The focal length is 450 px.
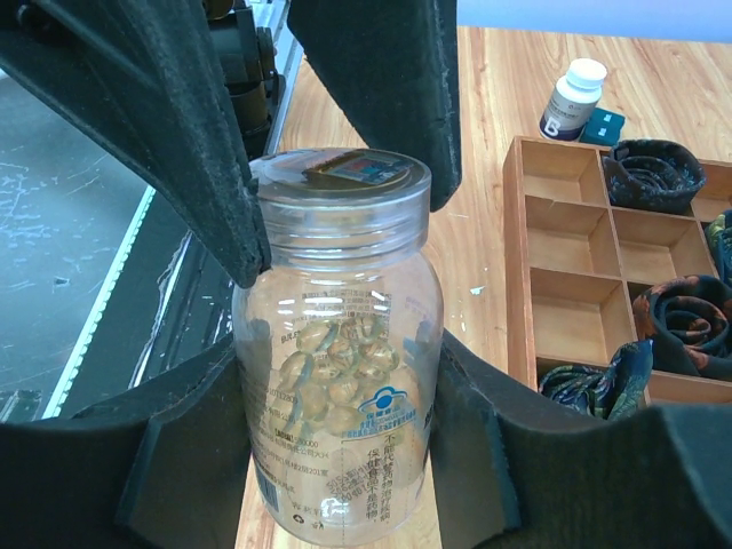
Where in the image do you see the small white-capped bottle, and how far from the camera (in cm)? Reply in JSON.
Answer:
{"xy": [572, 103], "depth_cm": 49.6}

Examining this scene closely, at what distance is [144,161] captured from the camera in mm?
89

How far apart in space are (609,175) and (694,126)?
0.251 metres

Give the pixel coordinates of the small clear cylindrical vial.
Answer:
(337, 378)

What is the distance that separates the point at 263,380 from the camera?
9.6 centimetres

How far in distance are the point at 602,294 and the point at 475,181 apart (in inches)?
7.26

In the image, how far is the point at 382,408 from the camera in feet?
0.316

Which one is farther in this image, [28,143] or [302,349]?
[28,143]

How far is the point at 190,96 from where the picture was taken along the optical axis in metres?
0.068

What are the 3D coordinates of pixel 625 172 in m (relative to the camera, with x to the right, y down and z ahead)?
(0.243, -0.092, 0.409)

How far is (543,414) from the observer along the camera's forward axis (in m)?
0.072

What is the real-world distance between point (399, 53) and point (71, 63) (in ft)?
0.231

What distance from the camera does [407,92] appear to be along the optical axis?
0.103m

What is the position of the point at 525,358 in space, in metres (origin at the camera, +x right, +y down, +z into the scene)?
(0.127, 0.068, 0.345)

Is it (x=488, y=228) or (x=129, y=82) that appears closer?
(x=129, y=82)

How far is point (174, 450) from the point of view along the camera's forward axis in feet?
0.244

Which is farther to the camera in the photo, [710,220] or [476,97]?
[476,97]

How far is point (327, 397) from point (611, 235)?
15.88 inches

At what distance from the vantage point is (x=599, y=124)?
531 mm
